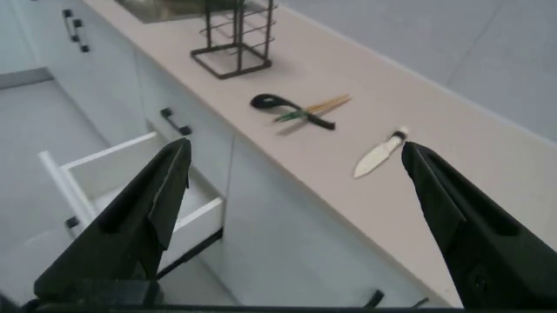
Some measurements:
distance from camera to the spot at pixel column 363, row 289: 46.0 centimeters
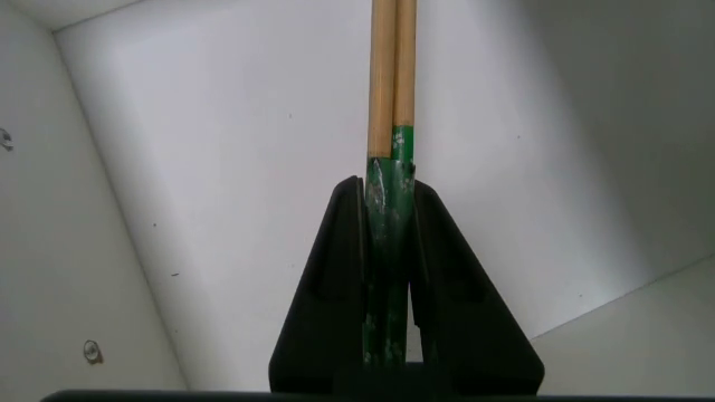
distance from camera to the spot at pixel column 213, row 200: 21.3 centimeters
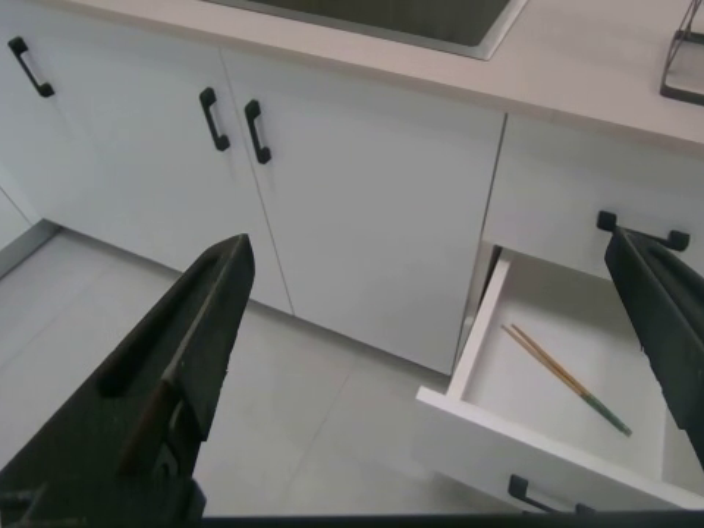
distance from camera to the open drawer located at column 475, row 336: 59.9 centimeters
